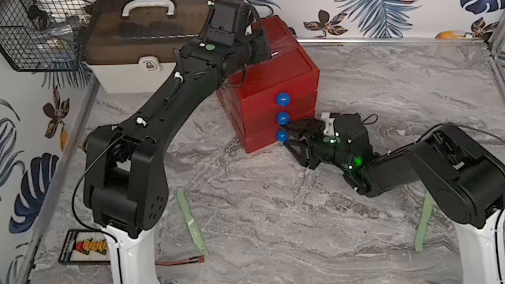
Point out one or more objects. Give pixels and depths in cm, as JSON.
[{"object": "red middle drawer blue knob", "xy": [289, 112], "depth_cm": 92.7}, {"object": "red top drawer blue knob", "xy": [287, 95], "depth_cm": 87.1}, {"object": "brown lid white storage box", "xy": [135, 42], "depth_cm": 98.9}, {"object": "red black cable", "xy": [199, 258], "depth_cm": 84.9}, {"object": "black wire basket", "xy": [39, 14], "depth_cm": 84.8}, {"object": "black orange battery charger", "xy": [78, 248], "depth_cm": 84.2}]
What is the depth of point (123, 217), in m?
0.522
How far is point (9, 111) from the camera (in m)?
0.856
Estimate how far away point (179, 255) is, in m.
0.854
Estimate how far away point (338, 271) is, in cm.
83.2
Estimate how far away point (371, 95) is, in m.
1.118
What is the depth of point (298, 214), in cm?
90.9
